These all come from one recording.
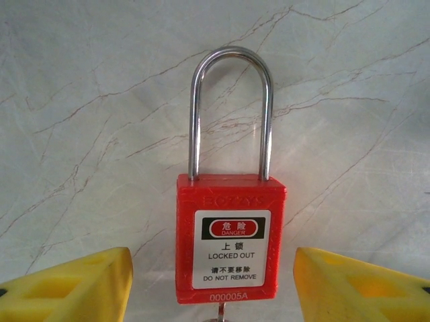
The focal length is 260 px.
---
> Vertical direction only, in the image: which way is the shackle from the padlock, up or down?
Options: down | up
up
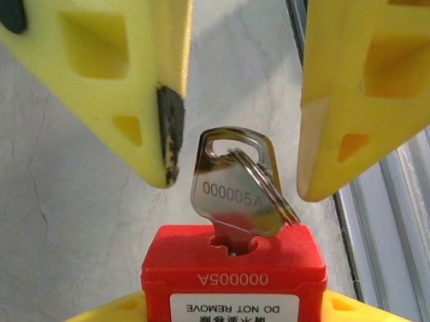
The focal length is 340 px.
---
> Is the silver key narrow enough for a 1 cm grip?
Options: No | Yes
No
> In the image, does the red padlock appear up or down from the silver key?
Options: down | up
down
